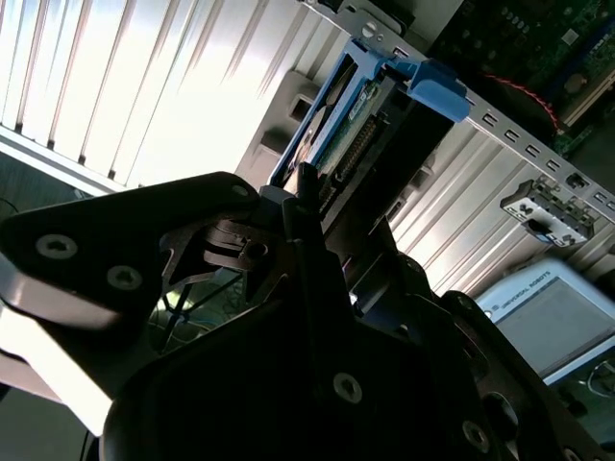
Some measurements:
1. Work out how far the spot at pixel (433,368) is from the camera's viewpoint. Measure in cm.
The spot at pixel (433,368) sits about 8.2 centimeters away.
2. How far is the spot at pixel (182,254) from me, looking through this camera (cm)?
It's 10.2 centimeters away.
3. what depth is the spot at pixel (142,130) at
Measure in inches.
Looks like 18.2 inches.
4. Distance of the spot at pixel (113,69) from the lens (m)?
0.428 meters from the camera.
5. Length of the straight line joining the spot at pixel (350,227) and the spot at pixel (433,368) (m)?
Just about 0.063 meters.
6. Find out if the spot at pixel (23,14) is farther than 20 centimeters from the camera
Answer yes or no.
yes
